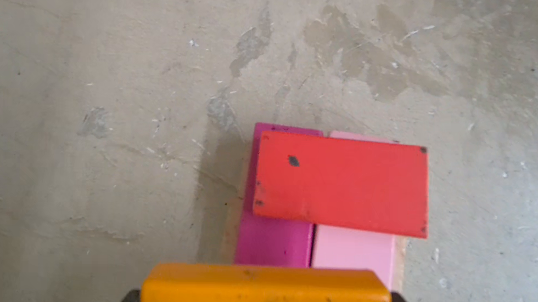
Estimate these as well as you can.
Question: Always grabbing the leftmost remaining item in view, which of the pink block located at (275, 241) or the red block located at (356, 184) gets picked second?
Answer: The red block

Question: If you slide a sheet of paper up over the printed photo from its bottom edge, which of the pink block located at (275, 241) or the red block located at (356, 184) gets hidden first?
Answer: The pink block

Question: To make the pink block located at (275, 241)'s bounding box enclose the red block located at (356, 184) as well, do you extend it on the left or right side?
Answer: Right

